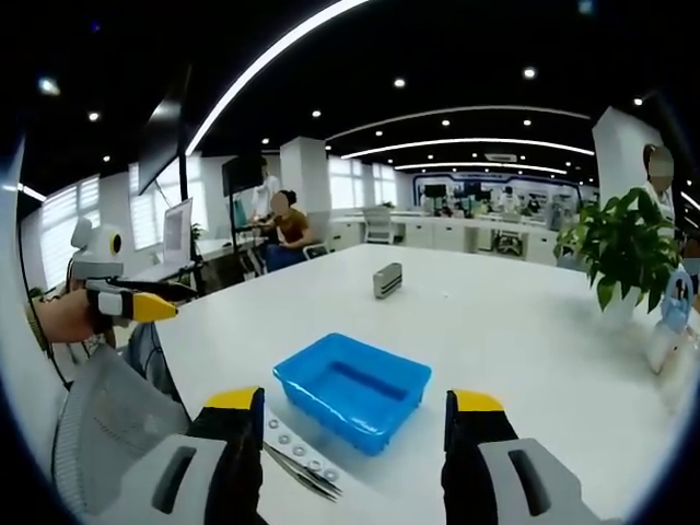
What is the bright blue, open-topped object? A plastic tray
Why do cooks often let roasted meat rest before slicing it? Resting helps the meat keep more of its juices when it is cut.
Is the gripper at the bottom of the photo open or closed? The gripper is open, with a wide gap between its jaws.
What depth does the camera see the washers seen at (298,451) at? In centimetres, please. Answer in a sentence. It's about 19.9 centimeters away.
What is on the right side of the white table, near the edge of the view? It is a potted plant.
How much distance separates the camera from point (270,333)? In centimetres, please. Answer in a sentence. That's 45.5 centimeters.
